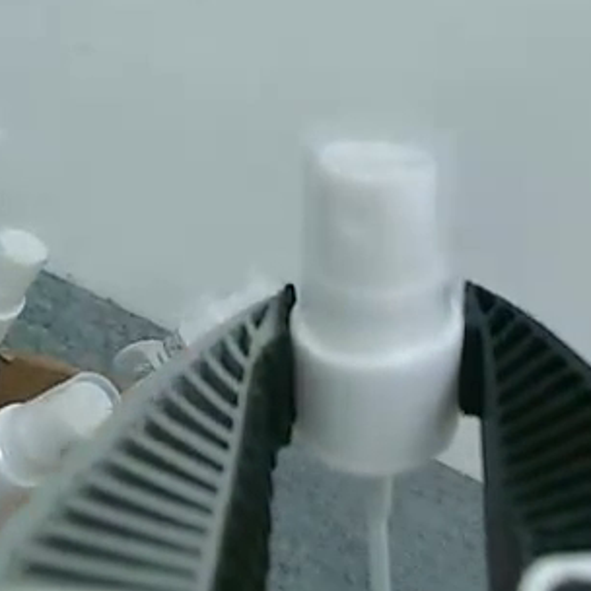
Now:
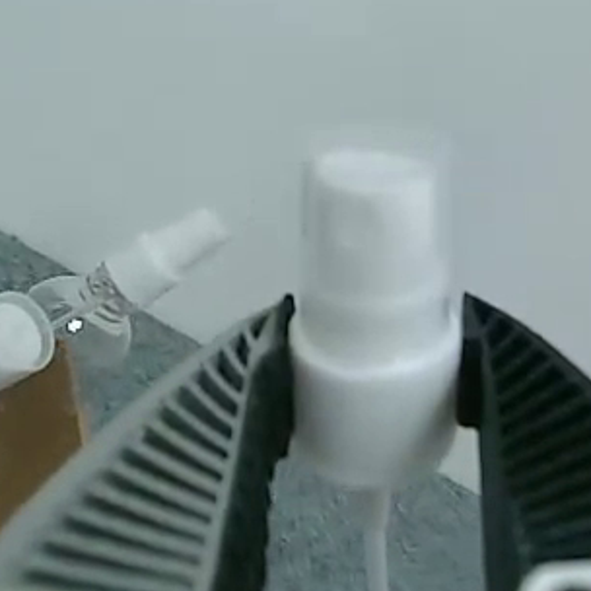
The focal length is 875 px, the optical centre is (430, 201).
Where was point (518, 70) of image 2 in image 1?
[563, 110]
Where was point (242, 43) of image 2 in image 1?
[300, 109]
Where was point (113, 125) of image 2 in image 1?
[190, 193]
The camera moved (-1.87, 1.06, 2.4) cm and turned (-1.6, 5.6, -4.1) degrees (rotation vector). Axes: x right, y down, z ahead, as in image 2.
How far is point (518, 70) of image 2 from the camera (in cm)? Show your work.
Same point in image 1: (563, 110)
Lens distortion: small
Without the rotation = (563, 110) rotated by (1.6, -5.6, 4.1) degrees = (484, 93)
Parallax in x = 484 − 518 = -34 px
Pixels from centre = 484 − 430 = 54 px
Depth = (focal length × move right − pixels from centre × move ahead) ÷ parallax = (875 × (-1.87) − 54 × 2.4) ÷ (-34) = (-1636.25 − 129.6) ÷ (-34) = -1765.85 ÷ (-34) = 51.9 cm
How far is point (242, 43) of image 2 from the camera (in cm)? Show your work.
Same point in image 1: (300, 109)
Lens distortion: small
Without the rotation = (300, 109) rotated by (1.6, -5.6, 4.1) degrees = (218, 70)
Parallax in y = 70 − 43 = 27 px
Pixels from centre = 70 − 201 = -131 px
Depth = (focal length × move down − pixels from centre × move ahead) ÷ parallax = (875 × 1.06 − (-131) × 2.4) ÷ 27 = (927.5 − (-314.4)) ÷ 27 = 1241.9 ÷ 27 = 46.0 cm
